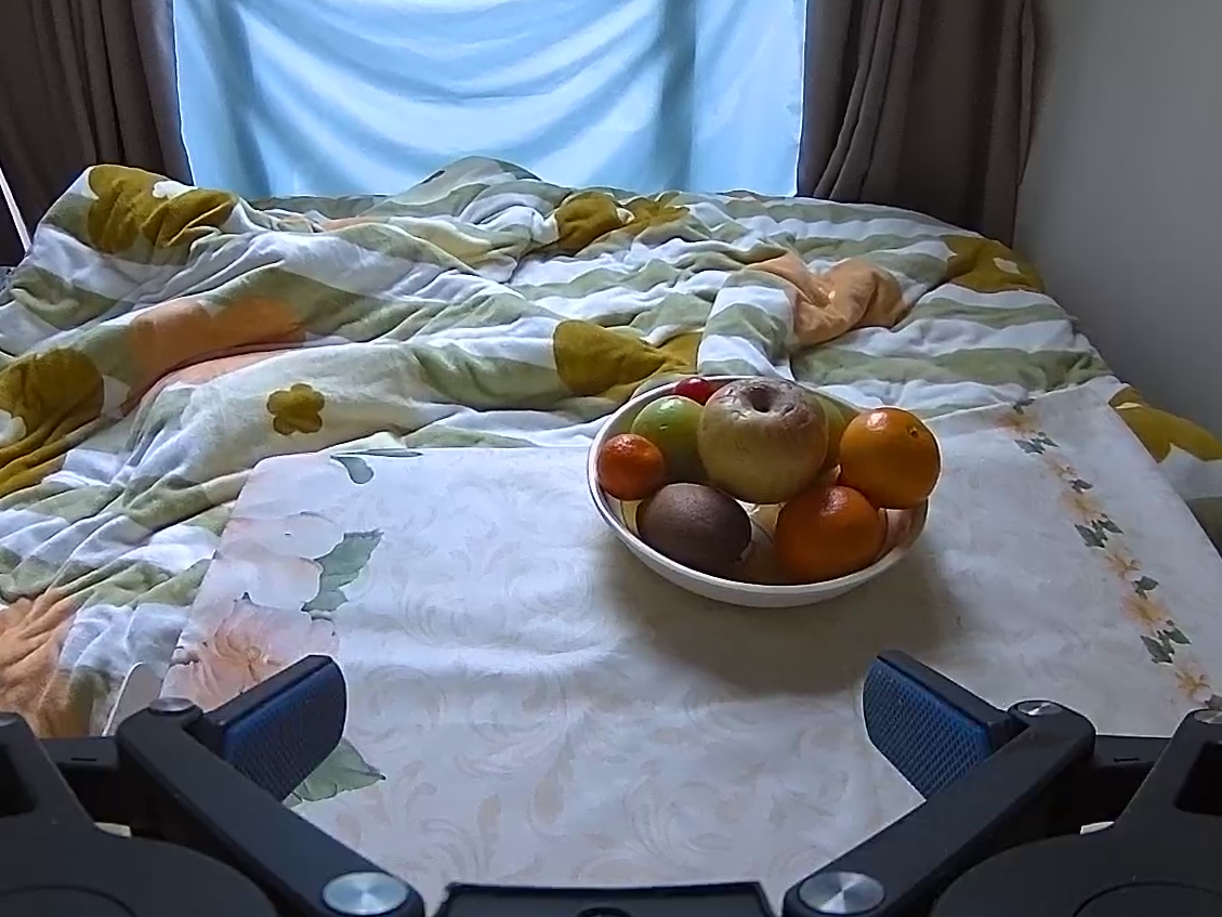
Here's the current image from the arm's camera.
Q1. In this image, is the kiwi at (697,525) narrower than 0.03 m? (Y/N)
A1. N

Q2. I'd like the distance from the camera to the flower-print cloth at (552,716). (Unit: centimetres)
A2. 36.2 cm

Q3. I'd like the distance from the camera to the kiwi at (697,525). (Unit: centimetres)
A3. 40.4 cm

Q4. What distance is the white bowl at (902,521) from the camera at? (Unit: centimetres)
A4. 42.9 cm

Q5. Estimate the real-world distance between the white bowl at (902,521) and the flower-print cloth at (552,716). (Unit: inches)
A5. 8.6 in

